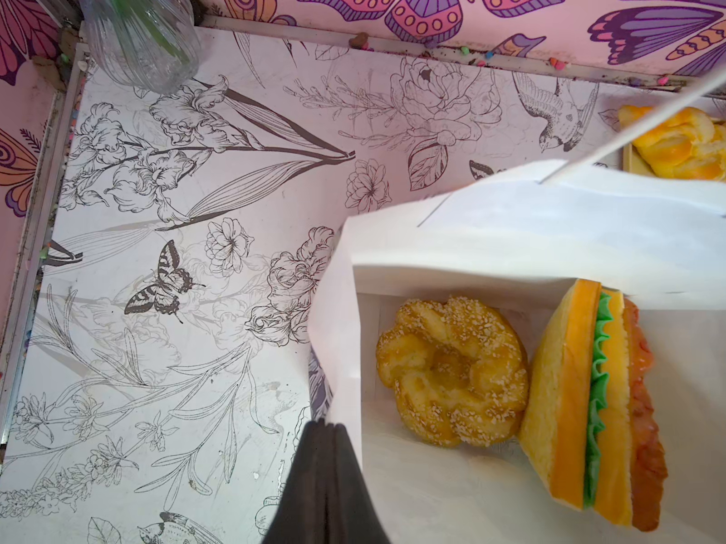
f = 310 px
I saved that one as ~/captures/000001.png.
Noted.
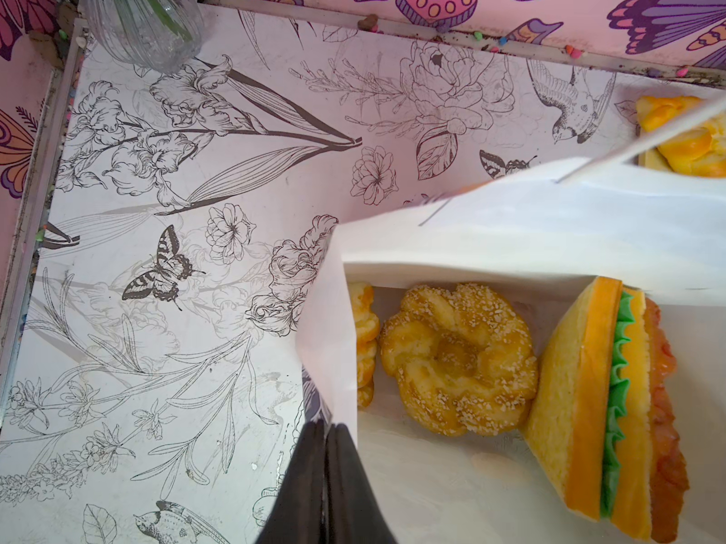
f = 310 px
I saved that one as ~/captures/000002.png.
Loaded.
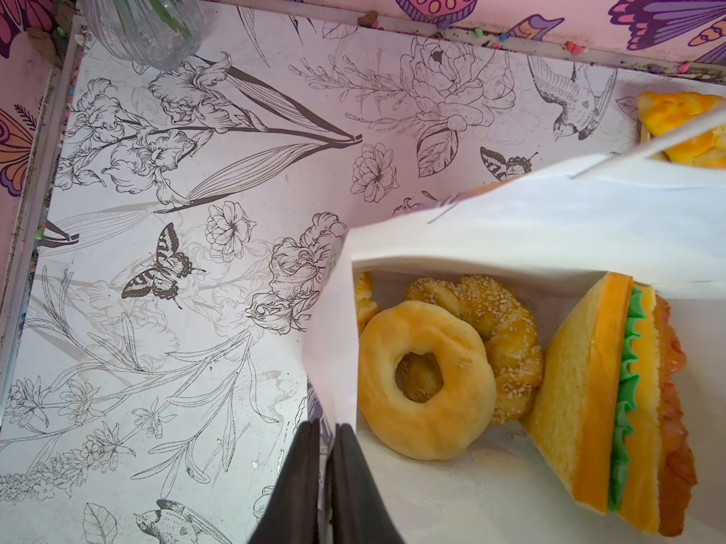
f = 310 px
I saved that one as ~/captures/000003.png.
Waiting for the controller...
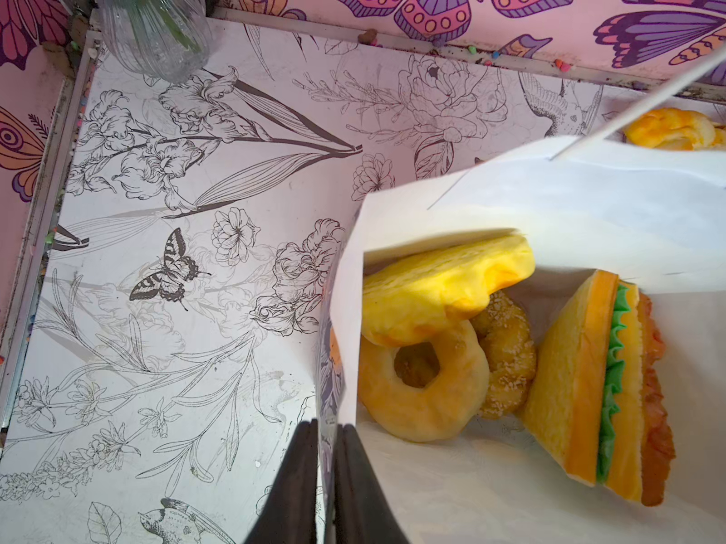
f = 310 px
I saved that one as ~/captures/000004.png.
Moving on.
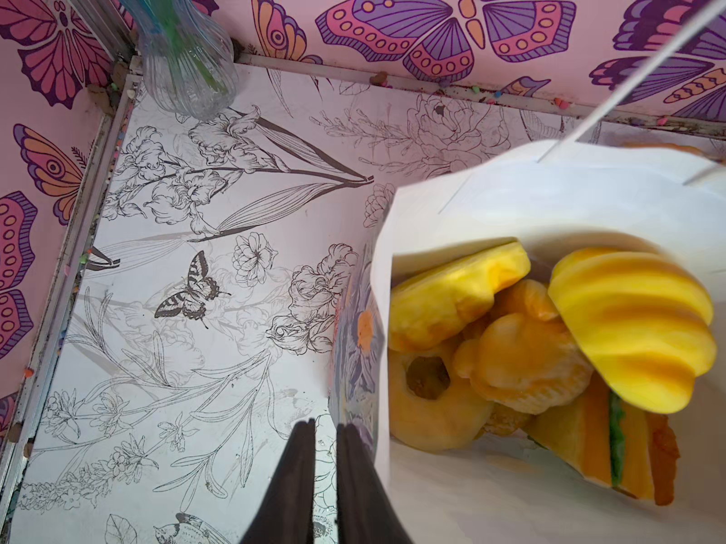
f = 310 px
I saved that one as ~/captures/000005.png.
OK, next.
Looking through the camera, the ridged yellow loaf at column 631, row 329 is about 16.0 cm away.
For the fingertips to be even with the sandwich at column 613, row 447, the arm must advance 5.0 cm.
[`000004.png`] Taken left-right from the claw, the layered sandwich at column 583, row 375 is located 15.4 cm right.
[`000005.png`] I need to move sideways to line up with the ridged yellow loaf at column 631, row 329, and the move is 15.7 cm right.
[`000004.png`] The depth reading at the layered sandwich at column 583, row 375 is 18.5 cm.
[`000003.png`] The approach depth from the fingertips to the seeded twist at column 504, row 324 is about 8.7 cm.
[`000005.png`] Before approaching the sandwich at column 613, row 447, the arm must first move 16.2 cm right and 7.8 cm down.
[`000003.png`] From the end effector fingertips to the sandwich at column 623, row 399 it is 15.5 cm.
